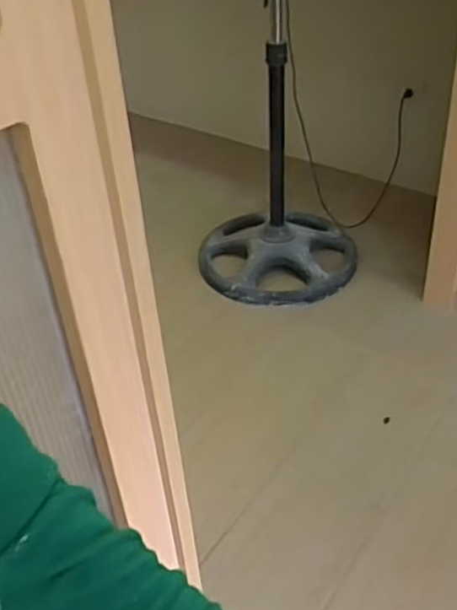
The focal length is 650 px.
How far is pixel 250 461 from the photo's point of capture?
4.086 ft

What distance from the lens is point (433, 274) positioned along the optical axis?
1513 mm

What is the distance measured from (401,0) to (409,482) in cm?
119.6

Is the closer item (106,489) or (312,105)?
(106,489)

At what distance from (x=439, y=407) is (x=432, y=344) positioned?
0.668 ft

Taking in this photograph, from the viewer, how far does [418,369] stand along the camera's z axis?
4.747 feet

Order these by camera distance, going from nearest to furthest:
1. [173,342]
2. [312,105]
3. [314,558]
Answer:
[314,558] → [173,342] → [312,105]

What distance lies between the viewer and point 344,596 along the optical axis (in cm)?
105.8

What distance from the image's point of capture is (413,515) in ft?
3.684

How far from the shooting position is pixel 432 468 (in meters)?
1.199

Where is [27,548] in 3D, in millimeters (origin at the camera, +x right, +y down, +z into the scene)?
(-83, 100, 284)

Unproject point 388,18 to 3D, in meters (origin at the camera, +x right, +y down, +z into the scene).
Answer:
(0.431, -0.773, 1.690)

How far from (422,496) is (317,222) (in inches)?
32.65

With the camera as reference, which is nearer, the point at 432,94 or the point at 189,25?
the point at 189,25

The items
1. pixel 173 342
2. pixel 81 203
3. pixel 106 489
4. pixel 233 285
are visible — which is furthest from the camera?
pixel 233 285

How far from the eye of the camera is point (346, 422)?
1.314 metres

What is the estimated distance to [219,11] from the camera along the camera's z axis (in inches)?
52.37

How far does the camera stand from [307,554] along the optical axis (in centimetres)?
113.2

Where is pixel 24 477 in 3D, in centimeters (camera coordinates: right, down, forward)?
(-8.9, 7.5, 29.7)

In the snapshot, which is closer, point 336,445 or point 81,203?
point 81,203

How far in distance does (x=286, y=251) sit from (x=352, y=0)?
76.0cm

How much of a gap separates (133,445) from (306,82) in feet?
5.455

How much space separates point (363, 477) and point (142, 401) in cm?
71.9
